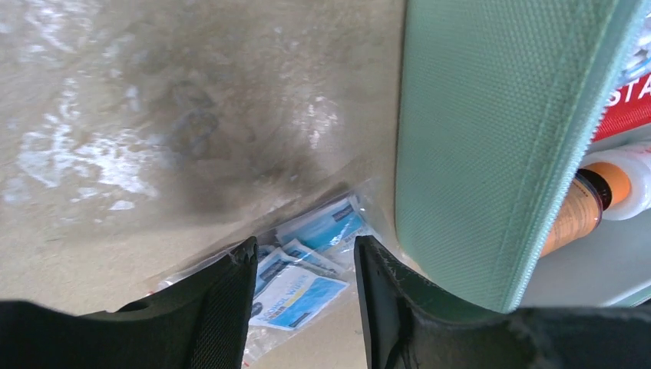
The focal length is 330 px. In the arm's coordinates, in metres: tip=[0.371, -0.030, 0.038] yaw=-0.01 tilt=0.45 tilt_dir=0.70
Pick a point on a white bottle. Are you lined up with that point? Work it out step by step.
White bottle: pixel (629, 157)
Going straight down, the gripper lands at: (297, 211)
Error right in the image: about 0.204 m
Error up in the image: about 0.013 m
Image right, in the arm's axes = (cos(yaw), sin(yaw)) = (cos(-0.01), sin(-0.01)) = (1.000, -0.010)
Image up, in the arm's axes = (-sin(yaw), cos(yaw)) = (0.010, 1.000)
Move = error right * image right + error up * image up = 0.204 * (1.000, -0.010) + 0.013 * (0.010, 1.000) = (0.204, 0.011) m
Goal = tip + move = (0.371, -0.030) + (0.204, 0.011) = (0.575, -0.019) m
Distance to move = sqrt(0.204^2 + 0.011^2) = 0.204 m
Lined up (within 0.02 m)? 0.204 >= 0.02, so no
